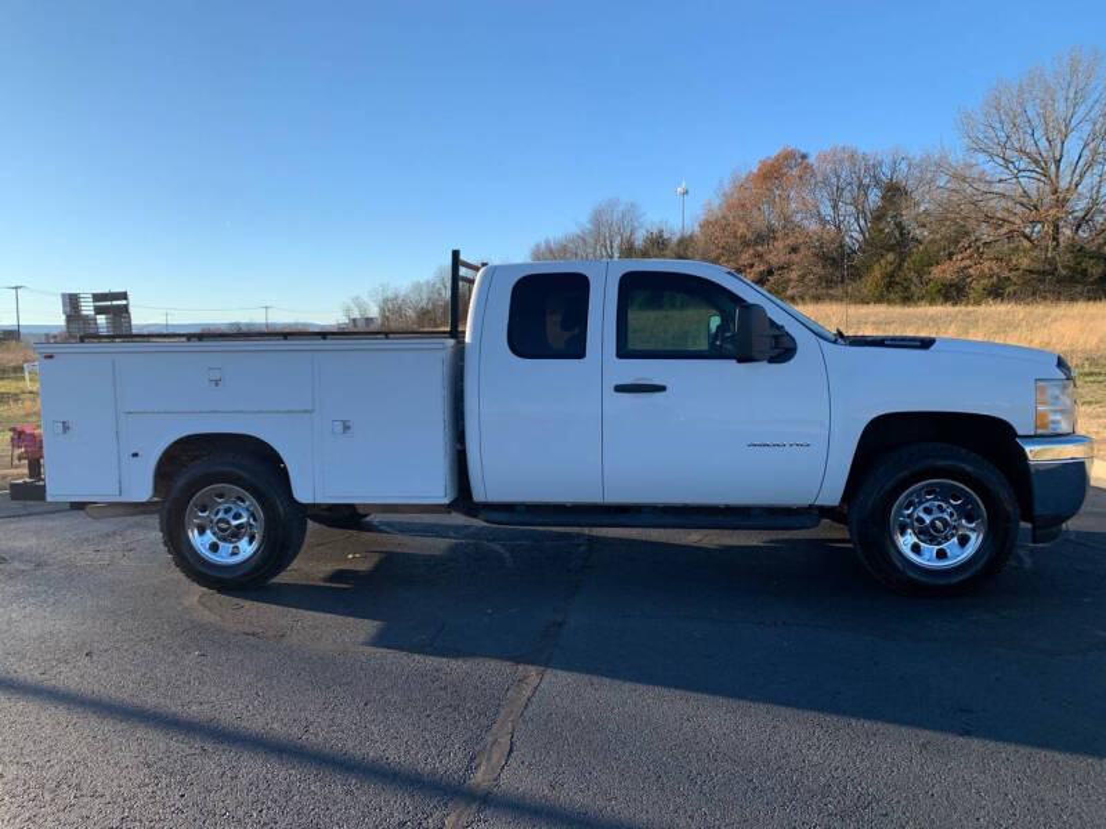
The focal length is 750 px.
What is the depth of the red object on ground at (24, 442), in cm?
574.2
